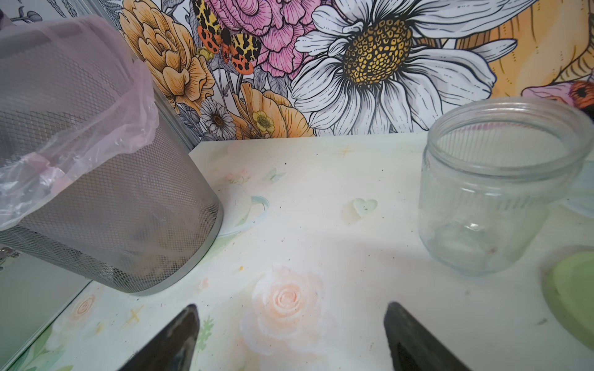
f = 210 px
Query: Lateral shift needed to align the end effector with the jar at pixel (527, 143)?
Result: Lining my fingers up with the jar at pixel (527, 143) takes a sideways move of 16 cm to the right.
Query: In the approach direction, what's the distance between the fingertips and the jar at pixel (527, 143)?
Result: To be level with the jar at pixel (527, 143), the gripper must still advance 8 cm.
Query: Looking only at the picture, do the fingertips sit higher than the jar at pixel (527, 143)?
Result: No.
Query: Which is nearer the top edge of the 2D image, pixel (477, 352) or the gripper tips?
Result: The gripper tips are closer to the top edge than pixel (477, 352).
